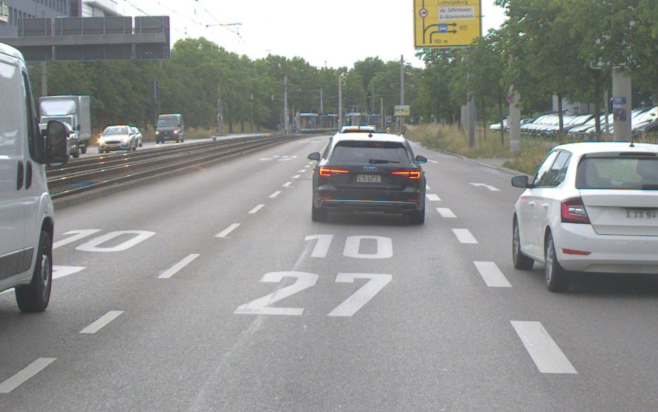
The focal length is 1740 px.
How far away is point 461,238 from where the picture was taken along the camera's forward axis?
24.1 metres

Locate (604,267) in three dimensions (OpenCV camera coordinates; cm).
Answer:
(250, 55, 1584)

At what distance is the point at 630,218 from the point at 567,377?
4618 millimetres

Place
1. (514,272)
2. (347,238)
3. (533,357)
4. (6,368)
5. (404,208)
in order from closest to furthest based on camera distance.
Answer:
(6,368)
(533,357)
(514,272)
(347,238)
(404,208)

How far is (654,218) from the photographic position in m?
15.8

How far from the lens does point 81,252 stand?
20.5 metres

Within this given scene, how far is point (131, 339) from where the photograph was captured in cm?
1287

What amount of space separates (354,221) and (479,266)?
7.60 m

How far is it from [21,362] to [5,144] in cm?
152

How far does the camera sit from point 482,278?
60.2ft

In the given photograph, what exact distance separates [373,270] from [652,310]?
4.04 metres

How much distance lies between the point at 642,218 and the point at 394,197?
10.5 metres

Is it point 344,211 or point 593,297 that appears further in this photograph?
point 344,211

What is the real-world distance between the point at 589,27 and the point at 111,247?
26950mm

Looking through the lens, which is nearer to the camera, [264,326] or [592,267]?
[264,326]

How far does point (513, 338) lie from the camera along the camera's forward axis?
13.5 metres

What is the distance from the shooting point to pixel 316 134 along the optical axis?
26.2 m

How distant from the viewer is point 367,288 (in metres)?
17.1

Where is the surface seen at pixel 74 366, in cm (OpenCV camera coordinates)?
(-166, 104, 1136)

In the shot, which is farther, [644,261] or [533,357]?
[644,261]

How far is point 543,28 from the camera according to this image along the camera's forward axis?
47.6 metres

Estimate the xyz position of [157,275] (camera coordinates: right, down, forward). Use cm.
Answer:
(-177, 71, 1800)

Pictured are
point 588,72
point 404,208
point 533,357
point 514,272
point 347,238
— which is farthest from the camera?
point 588,72
